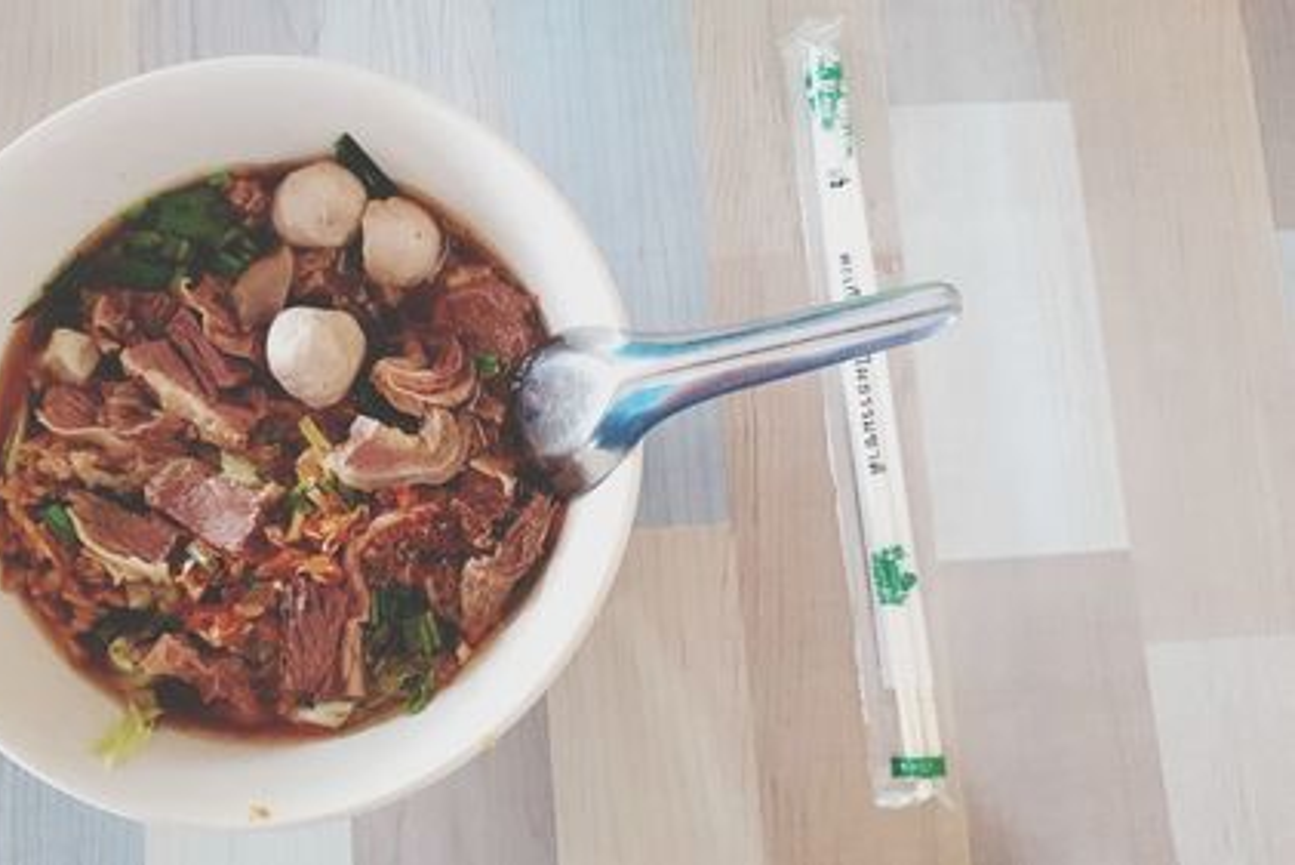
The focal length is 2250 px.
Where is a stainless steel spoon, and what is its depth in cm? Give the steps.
Location: (690, 370)
Edges: (518, 423), (958, 293)
Apparent span = sqrt((958 - 518)**2 + (423 - 293)**2) = 459 px
Real span ~ 11.0 cm
Depth = focal length * real span / apparent span = 2250 * 11.0 / 459 = 53.9 cm
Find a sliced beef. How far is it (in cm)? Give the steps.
Location: (502, 567)
Edges: (462, 632), (549, 500)
Apparent span = sqrt((549 - 462)**2 + (632 - 500)**2) = 158 px
Real span ~ 3.9 cm
Depth = focal length * real span / apparent span = 2250 * 3.9 / 158 = 55.5 cm
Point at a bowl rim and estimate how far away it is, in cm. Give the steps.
Location: (69, 118)
Edges: (223, 826), (278, 56)
Apparent span = sqrt((278 - 223)**2 + (826 - 56)**2) = 772 px
Real span ~ 18.5 cm
Depth = focal length * real span / apparent span = 2250 * 18.5 / 772 = 53.9 cm
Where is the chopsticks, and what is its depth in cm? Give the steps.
Location: (865, 444)
Edges: (810, 26), (915, 801)
Apparent span = sqrt((915 - 810)**2 + (801 - 26)**2) = 782 px
Real span ~ 22.3 cm
Depth = focal length * real span / apparent span = 2250 * 22.3 / 782 = 64.2 cm
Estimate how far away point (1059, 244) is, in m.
0.68
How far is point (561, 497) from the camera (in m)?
0.57
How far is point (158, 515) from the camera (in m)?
0.56
